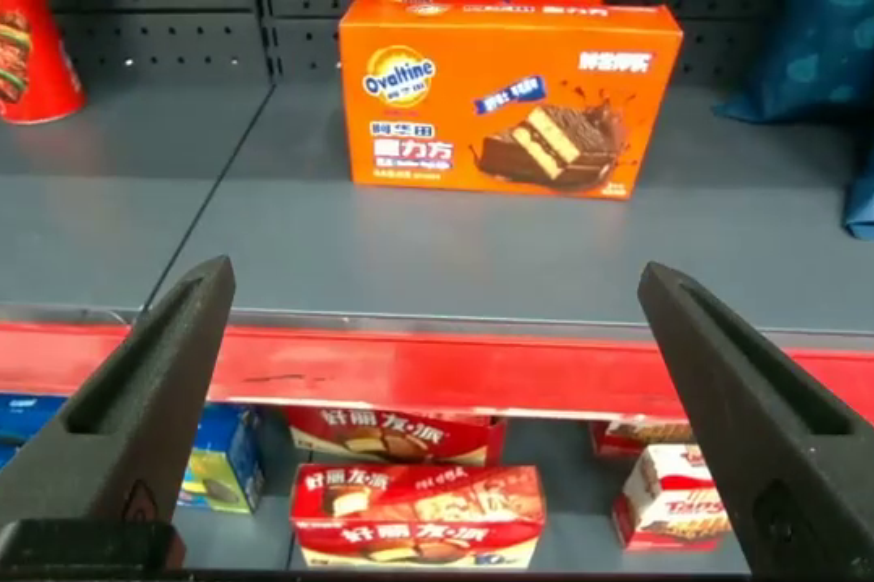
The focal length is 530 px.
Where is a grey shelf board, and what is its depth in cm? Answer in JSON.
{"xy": [396, 256], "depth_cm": 26.3}
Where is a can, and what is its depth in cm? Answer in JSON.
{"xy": [7, 33], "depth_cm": 33.7}
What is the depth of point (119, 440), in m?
0.073
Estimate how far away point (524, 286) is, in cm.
24.8
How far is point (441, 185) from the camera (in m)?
0.300
